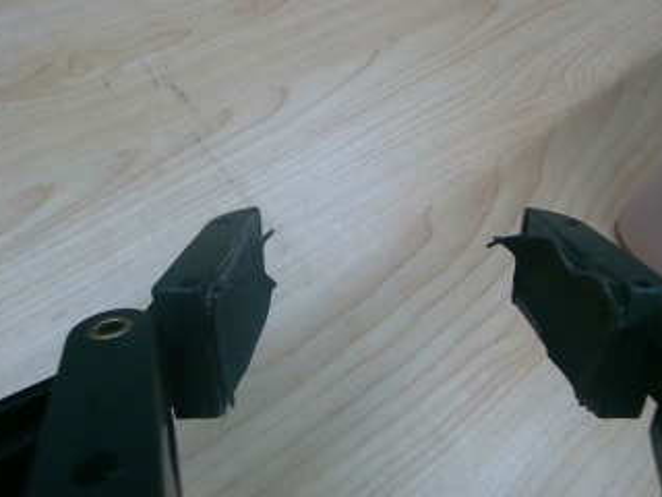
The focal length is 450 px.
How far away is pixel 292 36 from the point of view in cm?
25.3

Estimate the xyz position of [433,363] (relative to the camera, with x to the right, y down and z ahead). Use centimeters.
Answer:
(4.2, 4.7, 18.0)

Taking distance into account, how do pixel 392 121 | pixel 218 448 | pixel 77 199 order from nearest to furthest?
pixel 218 448 < pixel 77 199 < pixel 392 121

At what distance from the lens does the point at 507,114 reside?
0.831ft

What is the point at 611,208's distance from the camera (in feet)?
0.77

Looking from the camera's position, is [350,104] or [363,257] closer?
[363,257]

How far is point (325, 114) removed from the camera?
231mm

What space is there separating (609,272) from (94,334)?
3.40 inches

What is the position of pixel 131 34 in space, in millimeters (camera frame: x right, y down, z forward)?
(-101, -109, 234)

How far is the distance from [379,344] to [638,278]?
0.12m

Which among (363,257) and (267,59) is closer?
(363,257)

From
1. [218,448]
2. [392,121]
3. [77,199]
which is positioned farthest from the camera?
[392,121]

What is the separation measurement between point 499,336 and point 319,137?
12.6 cm

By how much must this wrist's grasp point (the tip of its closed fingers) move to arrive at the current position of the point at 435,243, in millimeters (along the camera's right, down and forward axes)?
(32, -10, 93)

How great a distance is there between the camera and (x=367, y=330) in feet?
0.60

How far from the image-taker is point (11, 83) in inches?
8.23

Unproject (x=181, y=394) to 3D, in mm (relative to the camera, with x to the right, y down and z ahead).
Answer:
(-26, 26, 81)

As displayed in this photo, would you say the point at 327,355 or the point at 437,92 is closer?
the point at 327,355

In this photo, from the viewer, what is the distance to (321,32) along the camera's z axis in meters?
0.26

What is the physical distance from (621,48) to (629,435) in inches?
10.48

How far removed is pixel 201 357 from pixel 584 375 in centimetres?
6.9

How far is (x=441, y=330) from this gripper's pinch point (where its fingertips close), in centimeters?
8.5

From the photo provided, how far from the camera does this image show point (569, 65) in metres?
0.28

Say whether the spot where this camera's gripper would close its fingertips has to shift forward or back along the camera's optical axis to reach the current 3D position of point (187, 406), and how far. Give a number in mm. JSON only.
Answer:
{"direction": "back", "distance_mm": 31}

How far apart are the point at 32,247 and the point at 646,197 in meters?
0.27

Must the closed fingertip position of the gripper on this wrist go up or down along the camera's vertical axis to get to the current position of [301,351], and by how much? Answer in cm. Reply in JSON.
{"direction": "down", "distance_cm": 3.2}

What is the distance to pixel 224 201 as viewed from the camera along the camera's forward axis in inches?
7.83
